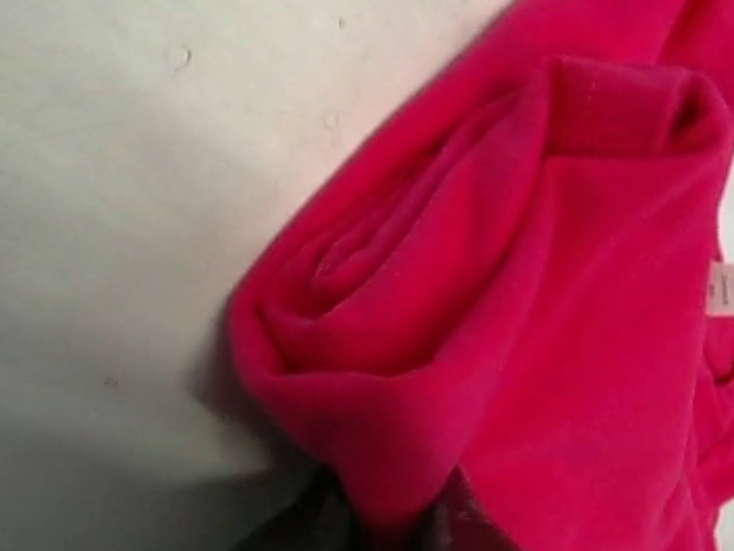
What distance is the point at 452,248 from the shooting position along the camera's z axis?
0.14 m

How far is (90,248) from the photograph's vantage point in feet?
0.35

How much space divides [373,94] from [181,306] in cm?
5.2

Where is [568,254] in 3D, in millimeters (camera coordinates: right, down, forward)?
(41, -4, 163)

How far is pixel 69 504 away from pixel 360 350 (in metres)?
0.05

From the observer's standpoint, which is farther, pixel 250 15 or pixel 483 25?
pixel 483 25

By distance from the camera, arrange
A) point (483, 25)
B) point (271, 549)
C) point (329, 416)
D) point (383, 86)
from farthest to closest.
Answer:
point (483, 25) > point (383, 86) > point (329, 416) > point (271, 549)

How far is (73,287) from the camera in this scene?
0.11 meters

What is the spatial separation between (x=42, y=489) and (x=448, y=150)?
0.09 meters

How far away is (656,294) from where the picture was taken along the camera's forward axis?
178 mm

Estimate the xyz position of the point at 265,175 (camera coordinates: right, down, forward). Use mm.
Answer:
(-15, -15, 128)

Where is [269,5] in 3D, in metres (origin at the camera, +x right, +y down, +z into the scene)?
(-0.014, -0.039, 0.126)

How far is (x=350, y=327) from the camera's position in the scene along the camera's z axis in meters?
0.13

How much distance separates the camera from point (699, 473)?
0.27m

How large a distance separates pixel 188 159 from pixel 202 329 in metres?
0.03

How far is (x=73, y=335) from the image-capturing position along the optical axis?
0.11 meters

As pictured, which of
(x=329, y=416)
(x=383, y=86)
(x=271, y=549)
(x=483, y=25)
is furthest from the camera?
(x=483, y=25)

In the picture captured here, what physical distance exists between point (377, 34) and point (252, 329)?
0.06 meters

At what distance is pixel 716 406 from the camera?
27.1 cm

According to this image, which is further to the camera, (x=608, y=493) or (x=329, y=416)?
(x=608, y=493)

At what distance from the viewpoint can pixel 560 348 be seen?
0.16m
